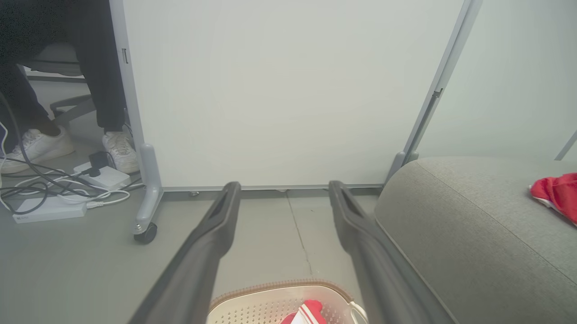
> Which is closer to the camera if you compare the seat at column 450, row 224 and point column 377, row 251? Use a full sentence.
The nearer to the camera, of the seat at column 450, row 224 and point column 377, row 251, is point column 377, row 251.
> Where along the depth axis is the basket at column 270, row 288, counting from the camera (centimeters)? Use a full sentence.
The depth of the basket at column 270, row 288 is 41.5 cm.
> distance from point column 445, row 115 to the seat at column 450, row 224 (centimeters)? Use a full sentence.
The distance separating point column 445, row 115 and the seat at column 450, row 224 is roughly 58.8 cm.
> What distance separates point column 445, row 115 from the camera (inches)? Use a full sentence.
From the lens, point column 445, row 115 is about 34.2 in away.
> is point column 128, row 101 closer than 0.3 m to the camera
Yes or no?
No.
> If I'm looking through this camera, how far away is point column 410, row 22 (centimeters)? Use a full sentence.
The camera sees point column 410, row 22 at a depth of 64.8 cm.
